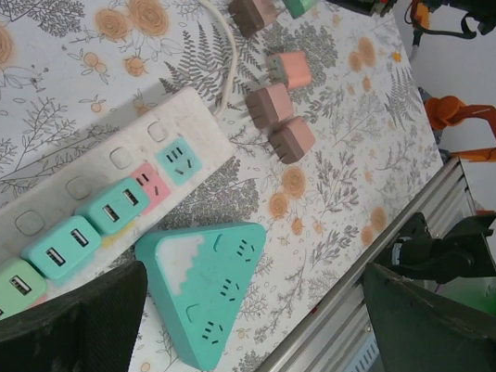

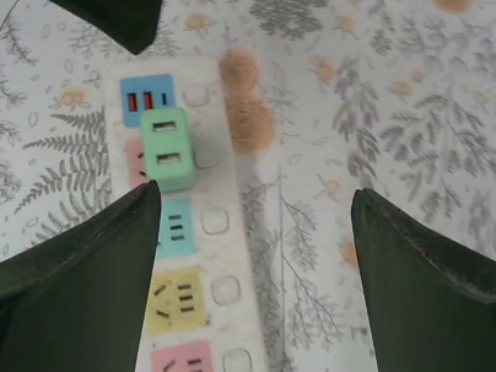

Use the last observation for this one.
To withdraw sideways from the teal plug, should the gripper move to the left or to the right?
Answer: right
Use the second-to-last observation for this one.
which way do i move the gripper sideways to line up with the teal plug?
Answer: left
